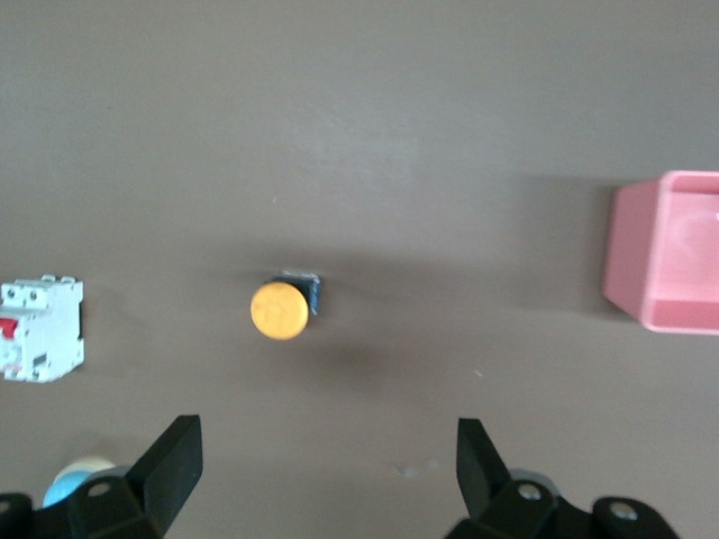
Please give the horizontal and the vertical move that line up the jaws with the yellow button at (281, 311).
Needs 43 mm to the left and 17 mm up to point at the yellow button at (281, 311).
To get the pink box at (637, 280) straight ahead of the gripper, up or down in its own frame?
In gripper coordinates, the vertical direction toward the pink box at (637, 280) is up.
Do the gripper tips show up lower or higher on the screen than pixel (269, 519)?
The gripper tips are higher in the photo.
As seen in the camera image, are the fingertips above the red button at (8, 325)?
No.
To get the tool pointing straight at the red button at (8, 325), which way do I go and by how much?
246 mm to the left and 3 mm up, roughly.
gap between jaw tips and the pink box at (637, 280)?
Around 262 mm to the pink box.
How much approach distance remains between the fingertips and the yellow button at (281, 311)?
136 mm or so.
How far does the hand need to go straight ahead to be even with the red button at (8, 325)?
It's 154 mm.
